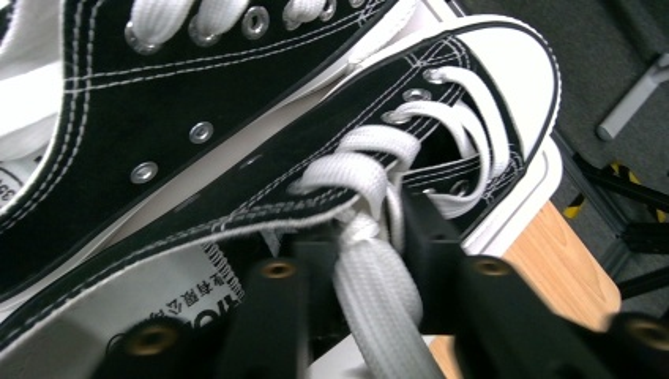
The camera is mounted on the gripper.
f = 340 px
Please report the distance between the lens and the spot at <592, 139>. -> The camera is 126.3 cm from the spot at <592, 139>.
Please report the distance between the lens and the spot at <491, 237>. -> The camera is 17.9 cm from the spot at <491, 237>.
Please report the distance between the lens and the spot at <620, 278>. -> The camera is 119.8 cm from the spot at <620, 278>.
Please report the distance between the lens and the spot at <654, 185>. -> The camera is 130.7 cm from the spot at <654, 185>.
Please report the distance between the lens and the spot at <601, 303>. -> The camera is 40.8 cm from the spot at <601, 303>.
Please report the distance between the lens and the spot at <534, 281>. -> The camera is 38.6 cm from the spot at <534, 281>.
